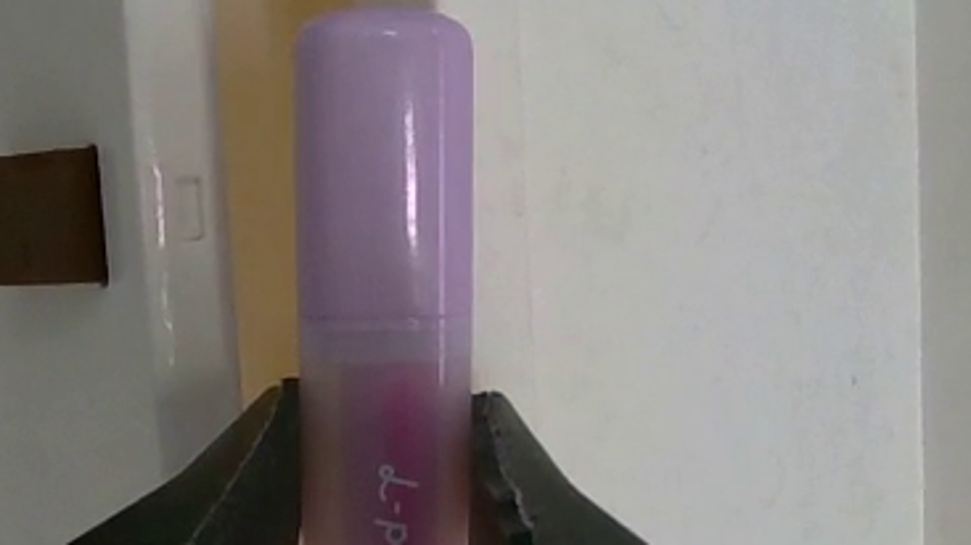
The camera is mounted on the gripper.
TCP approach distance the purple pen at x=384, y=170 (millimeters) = 14
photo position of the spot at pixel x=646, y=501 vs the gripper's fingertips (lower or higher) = lower
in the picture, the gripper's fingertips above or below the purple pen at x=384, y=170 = below
